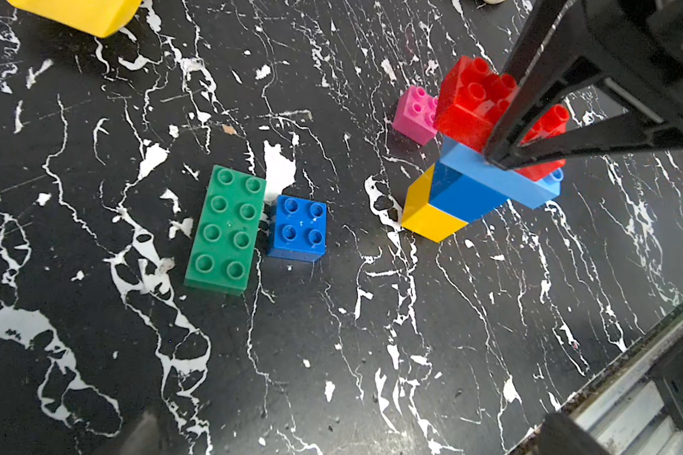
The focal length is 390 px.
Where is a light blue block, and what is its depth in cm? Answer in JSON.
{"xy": [529, 192], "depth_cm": 20.6}
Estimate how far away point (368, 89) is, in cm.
31.6
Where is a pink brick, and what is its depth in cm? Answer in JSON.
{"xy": [413, 122], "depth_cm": 30.1}
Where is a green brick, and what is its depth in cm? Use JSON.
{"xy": [219, 267], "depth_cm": 20.5}
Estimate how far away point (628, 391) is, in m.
0.333
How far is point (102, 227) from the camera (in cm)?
20.6
